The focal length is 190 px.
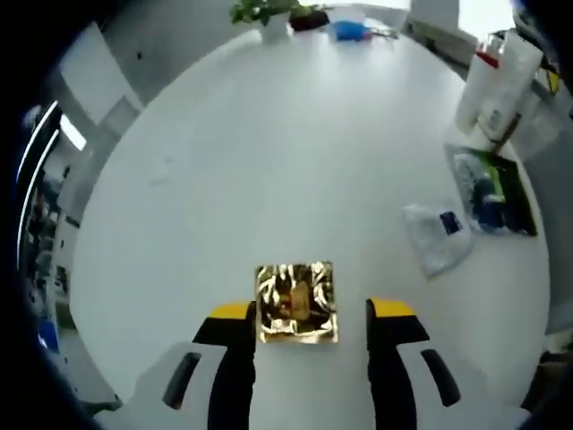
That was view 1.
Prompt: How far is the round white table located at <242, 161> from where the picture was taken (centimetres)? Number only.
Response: 20.6

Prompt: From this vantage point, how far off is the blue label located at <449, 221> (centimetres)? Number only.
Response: 13.9

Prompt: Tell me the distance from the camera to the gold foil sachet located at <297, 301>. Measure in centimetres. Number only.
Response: 11.6

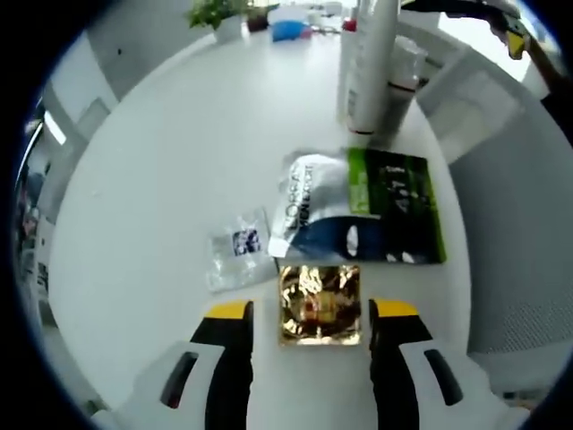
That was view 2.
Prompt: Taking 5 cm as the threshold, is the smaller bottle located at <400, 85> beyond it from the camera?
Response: yes

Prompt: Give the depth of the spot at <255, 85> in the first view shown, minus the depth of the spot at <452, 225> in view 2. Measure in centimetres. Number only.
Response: 14.5

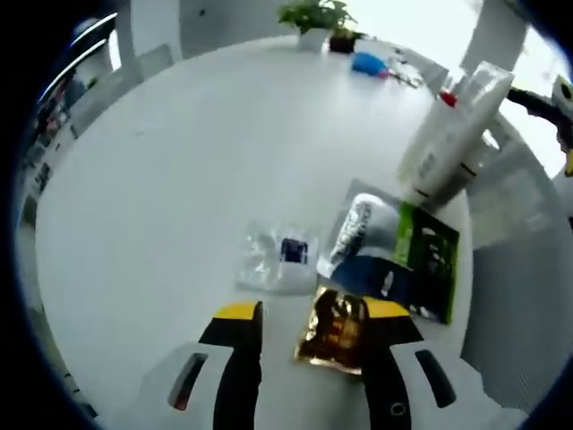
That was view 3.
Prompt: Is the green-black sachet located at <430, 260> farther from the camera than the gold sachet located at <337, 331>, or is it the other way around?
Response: green-black sachet

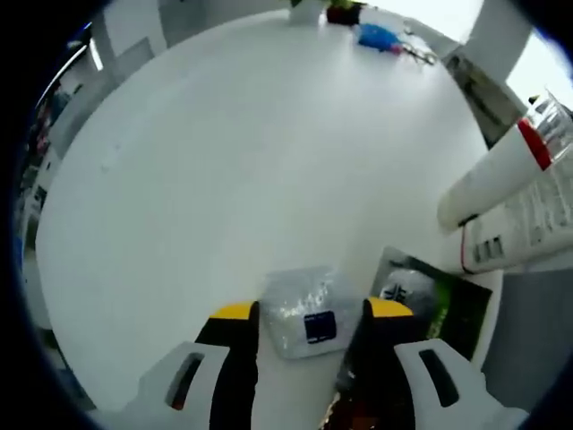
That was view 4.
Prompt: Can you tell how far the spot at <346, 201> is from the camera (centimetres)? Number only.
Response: 15.5

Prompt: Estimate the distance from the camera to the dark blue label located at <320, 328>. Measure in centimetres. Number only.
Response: 11.0

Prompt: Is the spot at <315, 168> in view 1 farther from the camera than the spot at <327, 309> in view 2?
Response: yes

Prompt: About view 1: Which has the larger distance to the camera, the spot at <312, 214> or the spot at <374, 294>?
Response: spot at <312, 214>

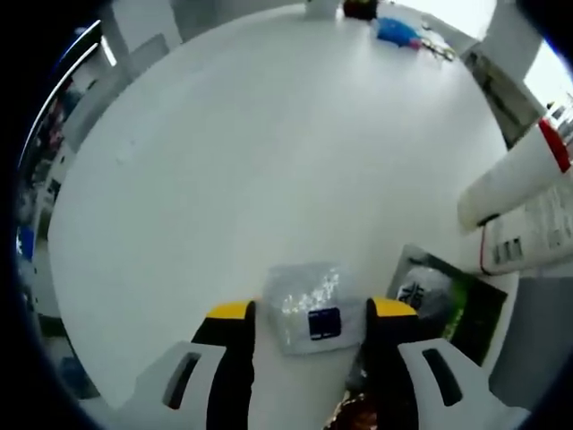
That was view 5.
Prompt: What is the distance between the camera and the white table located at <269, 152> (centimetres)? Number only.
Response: 16.3

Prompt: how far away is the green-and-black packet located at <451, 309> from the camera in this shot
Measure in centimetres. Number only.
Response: 11.0

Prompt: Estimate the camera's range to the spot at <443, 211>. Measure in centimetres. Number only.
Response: 14.1

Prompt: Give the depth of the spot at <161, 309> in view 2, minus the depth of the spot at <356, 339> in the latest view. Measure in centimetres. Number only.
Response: 2.3

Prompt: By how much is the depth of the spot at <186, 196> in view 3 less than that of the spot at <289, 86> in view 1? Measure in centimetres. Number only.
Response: 9.7

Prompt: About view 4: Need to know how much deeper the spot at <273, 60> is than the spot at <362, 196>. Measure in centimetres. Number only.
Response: 9.6

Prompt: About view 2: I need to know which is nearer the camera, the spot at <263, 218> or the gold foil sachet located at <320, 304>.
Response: gold foil sachet located at <320, 304>

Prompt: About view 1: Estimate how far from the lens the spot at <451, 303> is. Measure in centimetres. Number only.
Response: 11.2

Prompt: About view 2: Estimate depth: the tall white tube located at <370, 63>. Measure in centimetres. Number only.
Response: 9.1

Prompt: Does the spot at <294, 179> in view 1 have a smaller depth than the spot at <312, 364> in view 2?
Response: no

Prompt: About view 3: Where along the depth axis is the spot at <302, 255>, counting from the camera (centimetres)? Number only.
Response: 15.8

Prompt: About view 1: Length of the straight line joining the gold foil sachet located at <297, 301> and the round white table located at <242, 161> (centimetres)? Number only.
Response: 16.5

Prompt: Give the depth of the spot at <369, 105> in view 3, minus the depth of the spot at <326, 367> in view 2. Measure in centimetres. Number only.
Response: 21.1

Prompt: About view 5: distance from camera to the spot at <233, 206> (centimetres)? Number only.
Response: 14.7

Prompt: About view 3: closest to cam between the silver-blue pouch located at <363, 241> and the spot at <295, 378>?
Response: spot at <295, 378>

